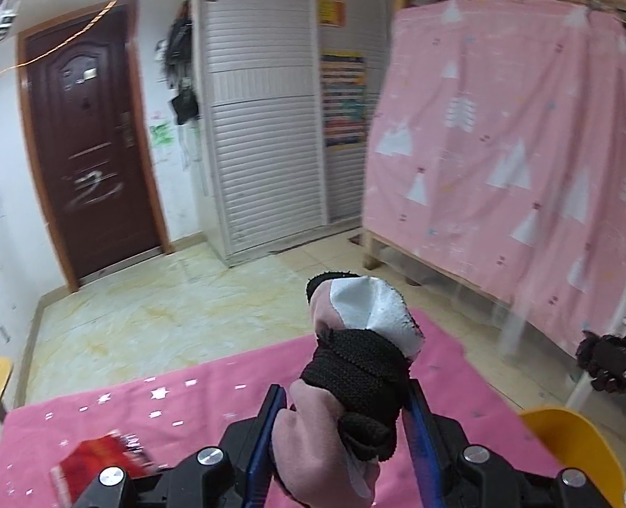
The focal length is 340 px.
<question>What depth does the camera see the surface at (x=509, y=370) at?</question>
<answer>The camera is 1.18 meters from the surface at (x=509, y=370).</answer>
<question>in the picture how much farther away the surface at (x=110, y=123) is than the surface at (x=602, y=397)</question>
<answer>1.06 meters more distance.</answer>
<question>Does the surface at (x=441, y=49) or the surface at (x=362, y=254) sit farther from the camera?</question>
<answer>The surface at (x=362, y=254).</answer>
